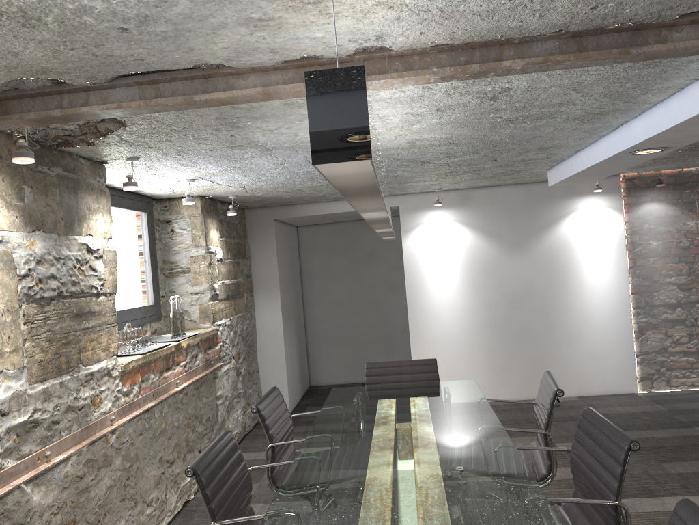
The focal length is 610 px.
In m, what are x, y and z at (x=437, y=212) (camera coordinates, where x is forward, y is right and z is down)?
(6.10, 0.88, -0.51)

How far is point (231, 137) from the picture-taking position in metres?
2.88

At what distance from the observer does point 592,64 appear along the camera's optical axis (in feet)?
6.20

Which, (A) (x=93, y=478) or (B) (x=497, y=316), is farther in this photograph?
(B) (x=497, y=316)

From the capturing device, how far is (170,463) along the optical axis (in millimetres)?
3797

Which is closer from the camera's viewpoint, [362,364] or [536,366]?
[536,366]

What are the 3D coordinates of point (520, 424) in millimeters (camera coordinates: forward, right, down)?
(5194, 1467, 1391)

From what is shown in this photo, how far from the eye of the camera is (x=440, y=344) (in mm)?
6103

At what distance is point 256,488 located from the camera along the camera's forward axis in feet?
13.8

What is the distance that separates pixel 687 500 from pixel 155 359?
2951mm

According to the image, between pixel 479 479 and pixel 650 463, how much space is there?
2.54m

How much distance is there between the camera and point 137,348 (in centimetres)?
382

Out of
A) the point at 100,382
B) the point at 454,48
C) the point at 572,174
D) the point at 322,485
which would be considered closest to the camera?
the point at 454,48

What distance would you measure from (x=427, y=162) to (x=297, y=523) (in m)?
2.83

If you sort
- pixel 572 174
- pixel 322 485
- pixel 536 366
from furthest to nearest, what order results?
pixel 536 366 → pixel 572 174 → pixel 322 485

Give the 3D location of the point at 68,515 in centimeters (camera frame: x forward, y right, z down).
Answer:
(267, -124, 111)

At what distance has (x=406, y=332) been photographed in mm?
7491

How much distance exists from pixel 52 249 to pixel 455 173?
10.3 ft

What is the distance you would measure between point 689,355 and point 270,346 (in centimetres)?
380

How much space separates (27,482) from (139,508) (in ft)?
3.32

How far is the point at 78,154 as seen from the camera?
3.00 metres

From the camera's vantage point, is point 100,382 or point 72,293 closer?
point 72,293

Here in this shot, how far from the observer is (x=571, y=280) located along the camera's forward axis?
5.99m
